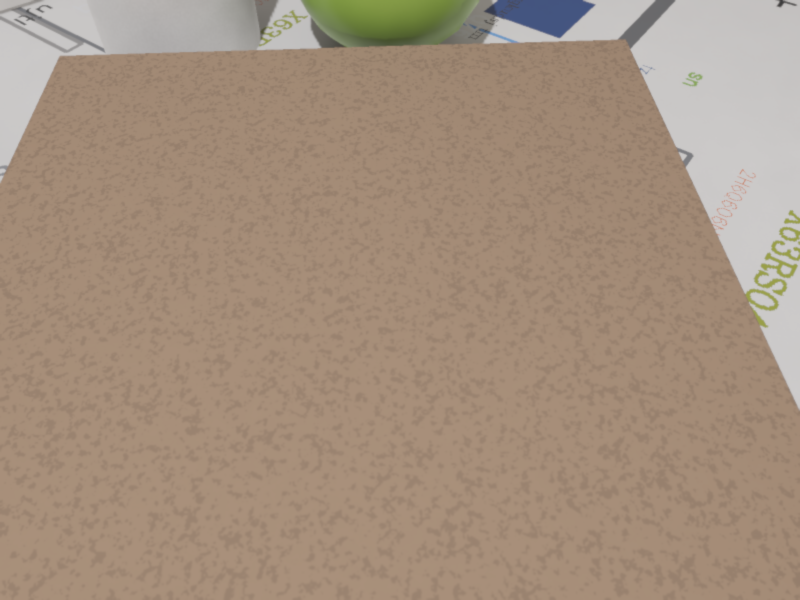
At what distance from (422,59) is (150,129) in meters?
0.100

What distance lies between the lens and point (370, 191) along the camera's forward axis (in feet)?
0.687

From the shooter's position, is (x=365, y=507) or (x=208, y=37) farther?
(x=208, y=37)

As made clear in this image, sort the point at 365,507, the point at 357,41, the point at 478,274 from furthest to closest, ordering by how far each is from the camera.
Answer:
the point at 357,41 > the point at 478,274 > the point at 365,507

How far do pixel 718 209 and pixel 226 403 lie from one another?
183 millimetres

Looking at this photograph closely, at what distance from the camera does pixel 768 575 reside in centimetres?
13.8

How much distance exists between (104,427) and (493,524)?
9.1 centimetres

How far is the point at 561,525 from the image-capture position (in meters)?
0.145

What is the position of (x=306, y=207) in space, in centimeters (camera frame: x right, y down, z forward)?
(-2.8, -2.8, 20.5)

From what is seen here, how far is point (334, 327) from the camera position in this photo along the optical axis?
17.7 centimetres

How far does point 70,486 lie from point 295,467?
0.049 m

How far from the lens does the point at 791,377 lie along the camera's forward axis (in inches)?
7.87

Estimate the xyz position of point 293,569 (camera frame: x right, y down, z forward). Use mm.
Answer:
(-22, 55, 139)

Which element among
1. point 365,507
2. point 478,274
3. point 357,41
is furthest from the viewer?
point 357,41

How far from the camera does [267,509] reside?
0.147 metres

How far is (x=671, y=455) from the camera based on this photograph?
0.155 meters

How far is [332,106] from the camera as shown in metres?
0.236

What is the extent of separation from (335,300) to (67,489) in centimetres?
7.6

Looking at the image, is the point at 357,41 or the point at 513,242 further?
the point at 357,41

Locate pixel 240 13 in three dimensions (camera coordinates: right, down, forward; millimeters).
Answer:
(-67, -120, 287)

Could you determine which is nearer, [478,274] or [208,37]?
[478,274]

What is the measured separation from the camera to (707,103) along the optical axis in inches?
11.12

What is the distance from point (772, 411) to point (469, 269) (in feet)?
0.268
